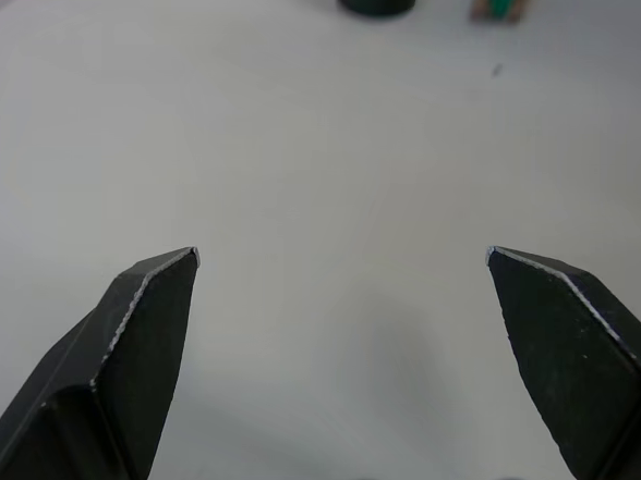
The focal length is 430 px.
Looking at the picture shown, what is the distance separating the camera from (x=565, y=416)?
0.242 feet

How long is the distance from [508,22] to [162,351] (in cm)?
26.1

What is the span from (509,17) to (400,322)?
21.6 centimetres

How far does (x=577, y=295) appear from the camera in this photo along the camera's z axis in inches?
2.77

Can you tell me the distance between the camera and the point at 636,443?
6.0 cm

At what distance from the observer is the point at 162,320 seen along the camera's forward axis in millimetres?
77

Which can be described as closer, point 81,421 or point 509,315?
point 81,421

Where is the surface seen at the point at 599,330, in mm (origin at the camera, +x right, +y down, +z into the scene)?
(43, 14, 65)

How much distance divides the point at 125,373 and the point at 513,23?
0.270 m

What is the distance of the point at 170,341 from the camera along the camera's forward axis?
8.0 centimetres

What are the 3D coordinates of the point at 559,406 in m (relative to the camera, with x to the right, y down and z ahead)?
(0.042, 0.030, 0.075)

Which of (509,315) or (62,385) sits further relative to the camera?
(509,315)

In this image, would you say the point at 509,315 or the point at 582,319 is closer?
the point at 582,319

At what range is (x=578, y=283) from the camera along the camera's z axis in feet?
0.238

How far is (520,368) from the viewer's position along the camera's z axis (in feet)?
0.292

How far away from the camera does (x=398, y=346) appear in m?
0.114

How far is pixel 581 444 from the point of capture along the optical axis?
7.0 cm

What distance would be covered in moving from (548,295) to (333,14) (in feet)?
0.769

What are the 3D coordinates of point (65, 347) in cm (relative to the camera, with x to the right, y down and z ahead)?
(-3.8, 1.6, 6.1)

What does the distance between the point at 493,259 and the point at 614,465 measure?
0.047 m
